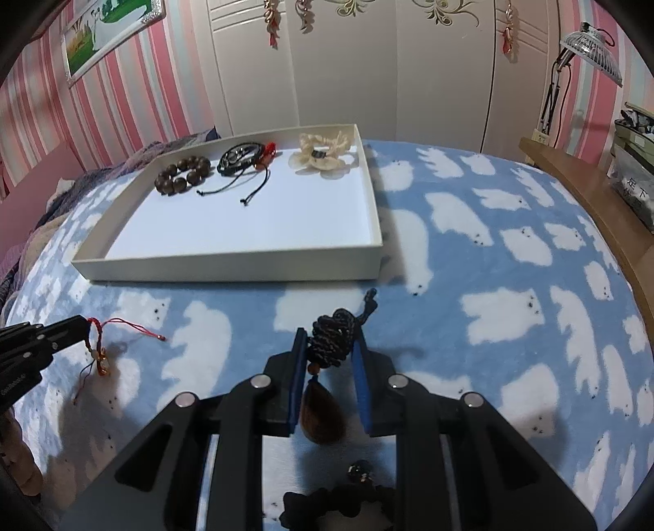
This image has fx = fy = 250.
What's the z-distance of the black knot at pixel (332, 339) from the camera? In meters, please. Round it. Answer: Around 0.11 m.
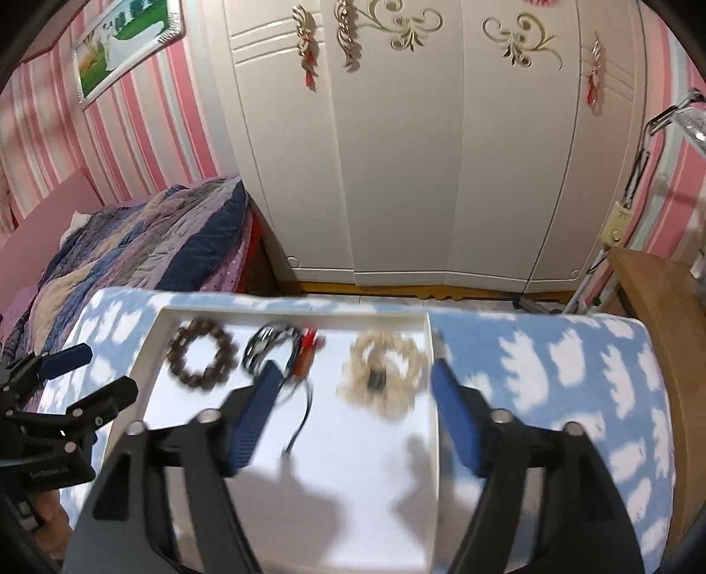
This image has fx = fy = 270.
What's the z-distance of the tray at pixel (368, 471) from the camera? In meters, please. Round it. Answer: Around 0.19 m.
